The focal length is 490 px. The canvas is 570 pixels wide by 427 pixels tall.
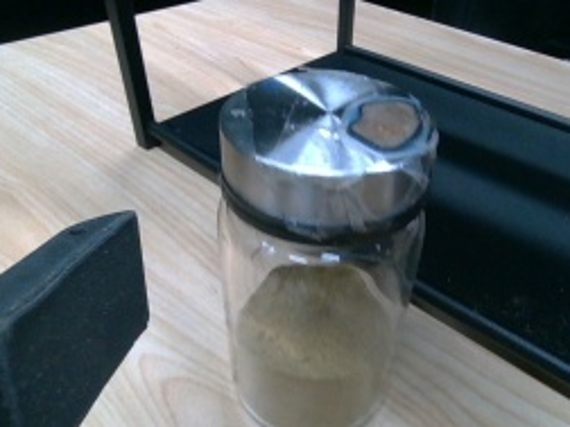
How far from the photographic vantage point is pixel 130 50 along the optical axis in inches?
9.22

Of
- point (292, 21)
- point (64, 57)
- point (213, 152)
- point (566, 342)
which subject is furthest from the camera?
point (292, 21)

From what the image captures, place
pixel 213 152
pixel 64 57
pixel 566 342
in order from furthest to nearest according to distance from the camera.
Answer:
pixel 64 57 > pixel 213 152 > pixel 566 342

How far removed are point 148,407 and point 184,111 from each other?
0.18m

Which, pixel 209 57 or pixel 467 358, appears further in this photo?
pixel 209 57

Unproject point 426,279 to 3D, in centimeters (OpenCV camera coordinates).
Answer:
(4.2, 1.9, 14.3)

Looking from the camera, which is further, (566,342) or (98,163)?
(98,163)

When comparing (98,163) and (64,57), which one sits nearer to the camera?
(98,163)

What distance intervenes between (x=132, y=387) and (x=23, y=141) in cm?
17.5

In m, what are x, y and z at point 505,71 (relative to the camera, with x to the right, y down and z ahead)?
(0.135, -0.087, 0.285)

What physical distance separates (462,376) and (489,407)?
11mm

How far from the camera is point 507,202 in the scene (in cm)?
16.5

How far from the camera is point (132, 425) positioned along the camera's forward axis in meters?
0.14

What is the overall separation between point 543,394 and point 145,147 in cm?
21.3

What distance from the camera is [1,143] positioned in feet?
0.88

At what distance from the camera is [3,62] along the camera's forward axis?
343mm

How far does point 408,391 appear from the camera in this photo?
0.441 ft

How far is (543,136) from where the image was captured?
20.0cm

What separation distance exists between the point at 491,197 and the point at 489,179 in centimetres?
1.2

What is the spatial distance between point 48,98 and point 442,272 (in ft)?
0.86

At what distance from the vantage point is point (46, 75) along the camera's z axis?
32.9 cm

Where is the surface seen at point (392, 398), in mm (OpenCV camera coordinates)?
(29, 50, 132)

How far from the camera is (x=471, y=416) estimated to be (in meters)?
0.13
